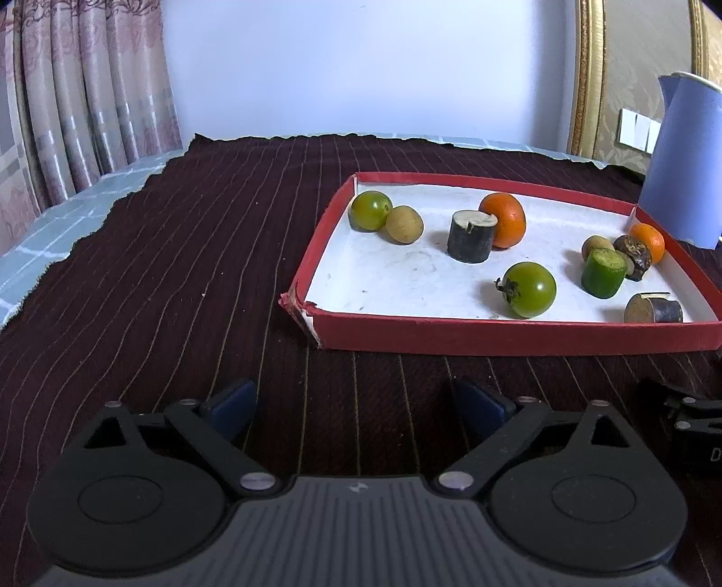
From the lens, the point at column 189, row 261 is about 10.0 inches away.
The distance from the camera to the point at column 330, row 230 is 9.1 inches.
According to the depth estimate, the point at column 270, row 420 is 5.7 inches from the camera.
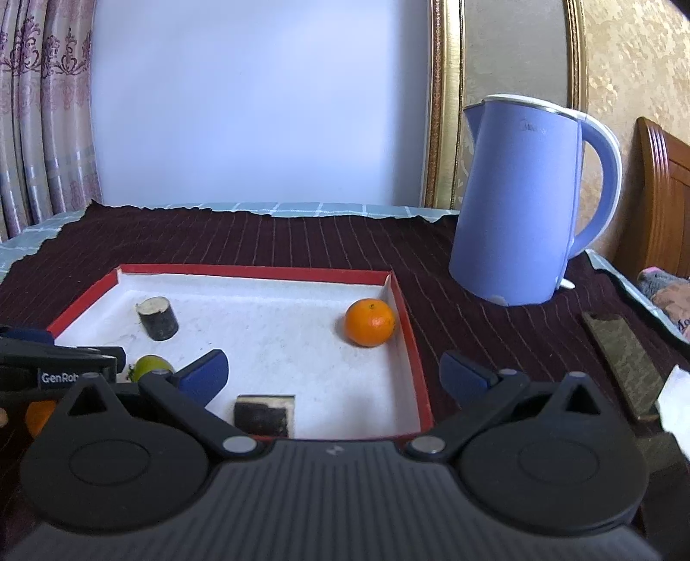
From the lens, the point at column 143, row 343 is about 10.0 inches away.
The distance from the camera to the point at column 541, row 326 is 10.9 inches.
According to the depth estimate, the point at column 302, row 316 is 11.8 inches from the camera.
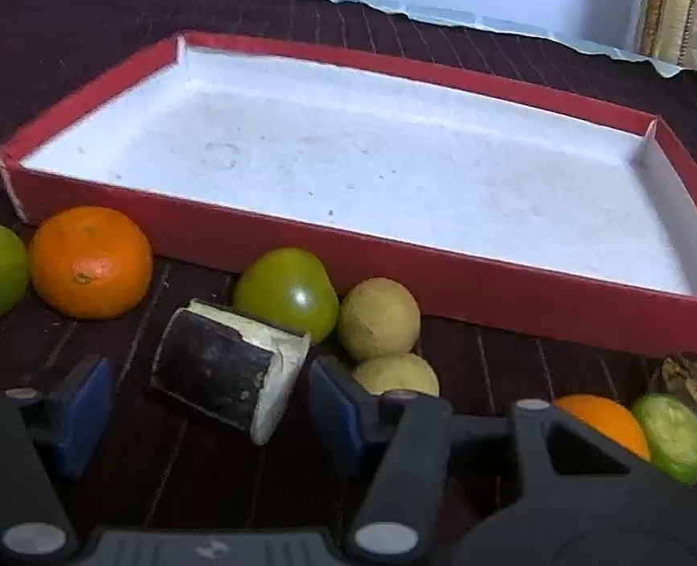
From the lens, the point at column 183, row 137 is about 12.0 inches away.
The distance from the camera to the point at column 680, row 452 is 5.7 inches.
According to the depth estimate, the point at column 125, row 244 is 7.4 inches from the camera.
